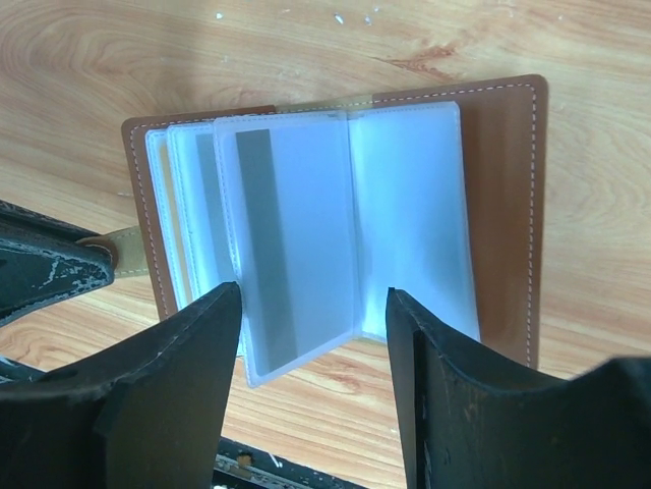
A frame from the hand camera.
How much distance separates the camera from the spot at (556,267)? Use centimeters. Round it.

17

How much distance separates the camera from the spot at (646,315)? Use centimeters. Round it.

17

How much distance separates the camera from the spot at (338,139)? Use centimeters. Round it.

16

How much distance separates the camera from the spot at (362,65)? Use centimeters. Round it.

17

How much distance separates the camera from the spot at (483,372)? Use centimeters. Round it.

8

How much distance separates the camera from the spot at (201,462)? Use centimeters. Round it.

11

